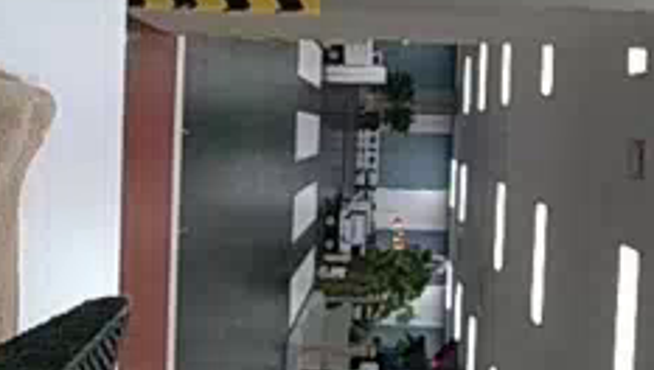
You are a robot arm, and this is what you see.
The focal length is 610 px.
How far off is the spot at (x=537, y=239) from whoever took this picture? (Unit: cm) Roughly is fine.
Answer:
About 642 cm
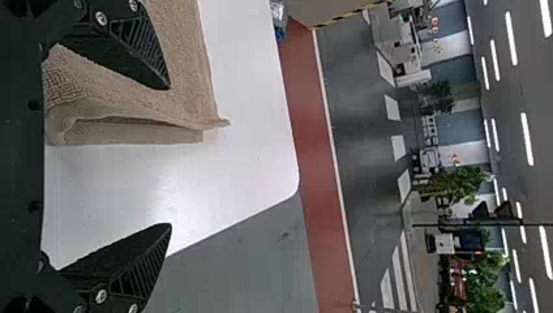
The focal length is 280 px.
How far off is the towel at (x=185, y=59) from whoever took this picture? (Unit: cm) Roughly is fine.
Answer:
About 30 cm
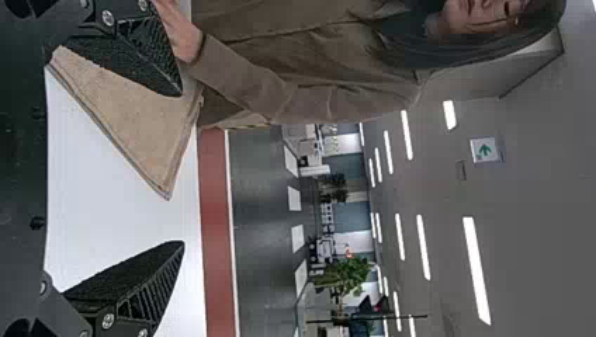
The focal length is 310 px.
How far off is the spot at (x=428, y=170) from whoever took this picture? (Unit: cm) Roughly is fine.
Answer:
About 536 cm
